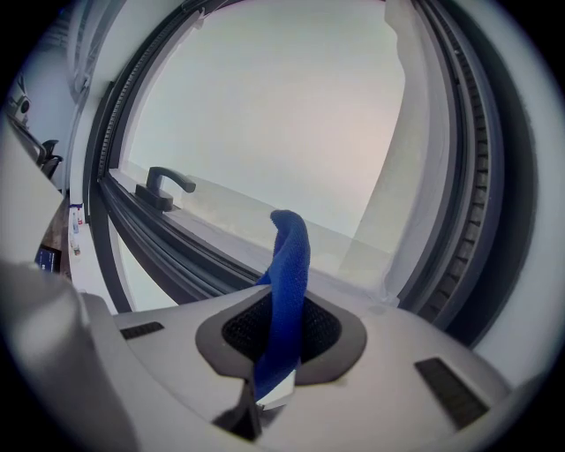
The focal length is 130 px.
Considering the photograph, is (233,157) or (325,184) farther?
(233,157)

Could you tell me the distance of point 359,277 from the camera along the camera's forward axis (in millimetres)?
137

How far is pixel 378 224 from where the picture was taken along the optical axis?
0.412ft

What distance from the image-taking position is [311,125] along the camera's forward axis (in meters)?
0.128

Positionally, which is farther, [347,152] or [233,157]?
[233,157]

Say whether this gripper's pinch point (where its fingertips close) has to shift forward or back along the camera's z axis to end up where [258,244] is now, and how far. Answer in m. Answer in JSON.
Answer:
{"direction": "forward", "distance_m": 0.058}

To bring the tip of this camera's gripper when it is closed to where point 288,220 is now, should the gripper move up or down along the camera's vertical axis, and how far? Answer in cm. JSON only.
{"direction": "up", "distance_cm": 5.4}

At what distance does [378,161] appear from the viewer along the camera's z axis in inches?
4.58

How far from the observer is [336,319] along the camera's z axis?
0.198 feet

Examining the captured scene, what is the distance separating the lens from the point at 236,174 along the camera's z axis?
15.8cm

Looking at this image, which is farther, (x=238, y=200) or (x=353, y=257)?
(x=238, y=200)

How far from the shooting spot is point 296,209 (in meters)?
0.147

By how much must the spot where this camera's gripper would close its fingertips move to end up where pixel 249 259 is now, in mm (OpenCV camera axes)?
(-32, -12, 30)

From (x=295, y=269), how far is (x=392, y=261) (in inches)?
4.58

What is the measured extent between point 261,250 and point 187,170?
0.174 m

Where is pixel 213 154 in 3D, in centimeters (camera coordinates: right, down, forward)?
(-10.2, -9.4, 16.3)

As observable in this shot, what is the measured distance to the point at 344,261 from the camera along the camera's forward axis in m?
0.142

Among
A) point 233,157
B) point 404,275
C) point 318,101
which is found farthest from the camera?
point 233,157

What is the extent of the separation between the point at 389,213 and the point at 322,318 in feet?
0.399

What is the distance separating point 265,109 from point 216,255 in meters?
0.181

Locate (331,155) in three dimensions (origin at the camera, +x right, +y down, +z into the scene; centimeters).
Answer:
(4.8, -6.9, 12.8)

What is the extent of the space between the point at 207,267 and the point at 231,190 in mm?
98

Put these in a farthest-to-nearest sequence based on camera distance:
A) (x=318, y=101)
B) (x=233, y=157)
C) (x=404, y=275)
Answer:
(x=233, y=157), (x=318, y=101), (x=404, y=275)

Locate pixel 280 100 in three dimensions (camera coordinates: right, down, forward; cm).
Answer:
(-0.6, -14.9, 13.0)

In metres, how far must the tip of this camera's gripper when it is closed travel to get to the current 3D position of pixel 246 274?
0.032

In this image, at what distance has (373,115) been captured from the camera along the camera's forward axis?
108mm

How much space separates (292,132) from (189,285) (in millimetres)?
190
